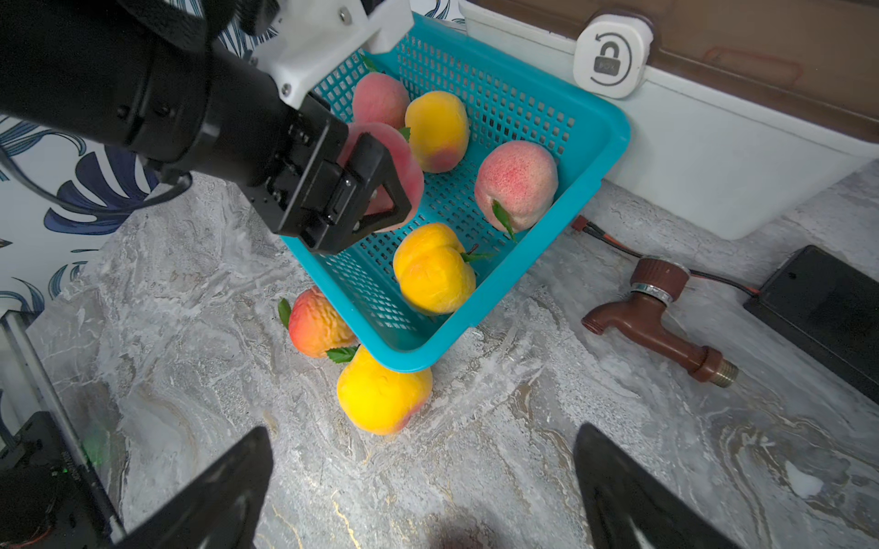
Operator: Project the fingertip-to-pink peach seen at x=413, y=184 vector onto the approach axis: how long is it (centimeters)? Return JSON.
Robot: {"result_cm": 17.9}
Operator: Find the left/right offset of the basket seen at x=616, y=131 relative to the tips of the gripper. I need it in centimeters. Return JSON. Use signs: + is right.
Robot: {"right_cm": 14.6}
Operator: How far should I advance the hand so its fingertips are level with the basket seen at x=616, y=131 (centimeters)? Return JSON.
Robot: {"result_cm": 19.6}
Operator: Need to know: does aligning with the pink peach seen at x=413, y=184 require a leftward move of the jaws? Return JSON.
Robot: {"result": true}
